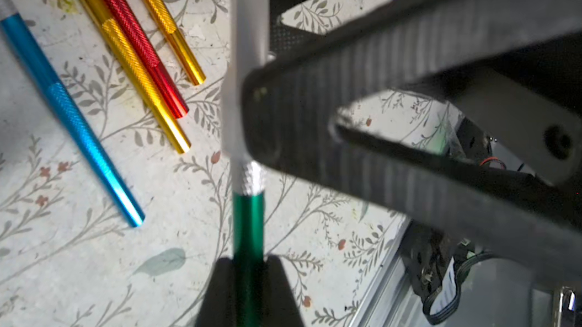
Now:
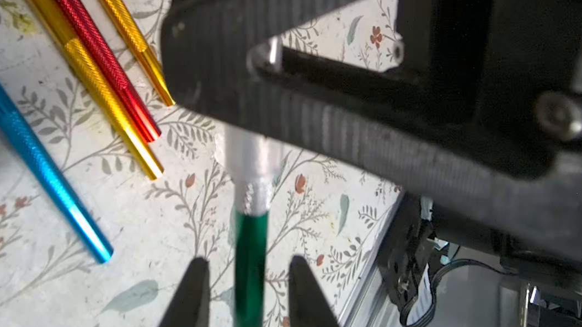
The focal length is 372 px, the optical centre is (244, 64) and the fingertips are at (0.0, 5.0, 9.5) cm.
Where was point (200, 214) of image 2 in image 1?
[225, 190]
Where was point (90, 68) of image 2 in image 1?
[125, 46]
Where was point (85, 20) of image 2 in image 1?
[120, 2]
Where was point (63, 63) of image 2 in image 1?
[101, 41]
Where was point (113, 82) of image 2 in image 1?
[145, 60]
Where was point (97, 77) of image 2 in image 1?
[131, 55]
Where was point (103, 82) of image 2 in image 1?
[137, 60]
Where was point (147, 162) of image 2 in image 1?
[176, 138]
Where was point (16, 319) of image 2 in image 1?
[59, 272]
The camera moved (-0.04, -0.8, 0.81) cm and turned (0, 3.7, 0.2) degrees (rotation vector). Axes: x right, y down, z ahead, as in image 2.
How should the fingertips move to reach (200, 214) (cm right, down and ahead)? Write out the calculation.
Match in image 1: (225, 190)
Lens distortion: small
Without the rotation = (225, 190) rotated by (0, -3.7, -0.2) degrees = (201, 191)
Disparity in y = 191 - 214 = -23 px
Pixels from centre = 191 - 64 = 127 px
Depth = (focal length * move down - pixels from centre * move ahead) / disparity = (372 * (-0.8) - 127 * 0.81) / (-23) = (-297.6 - 102.87) / (-23) = -400.47 / (-23) = 17.4 cm
Right of the camera ≈ -2.0 cm
Down from the camera ≈ 6.6 cm
From the fingertips = (right, down, depth) - fingertips = (-2.0, 6.6, 17.4) - (0.0, 5.0, 9.5) = (-2.0, 1.6, 7.9) cm
If I closed now, would that point be between the fingertips? no
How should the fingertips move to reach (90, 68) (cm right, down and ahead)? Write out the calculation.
Match in image 1: (125, 46)
Lens distortion: small, but non-square pixels can throw off triangulation
Depth by eye ≈ 14.1 cm
Right of the camera = (x - centre x) * depth / focal length = (90 - 244) * 14.1 / 372 = -5.8 cm
Down from the camera = (y - centre y) * depth / focal length = (68 - 64) * 14.1 / 372 = 0.2 cm
From the fingertips = (right, down, depth) - fingertips = (-5.8, 0.2, 14.1) - (0.0, 5.0, 9.5) = (-5.8, -4.8, 4.6) cm
If I closed now, would that point be between the fingertips? no
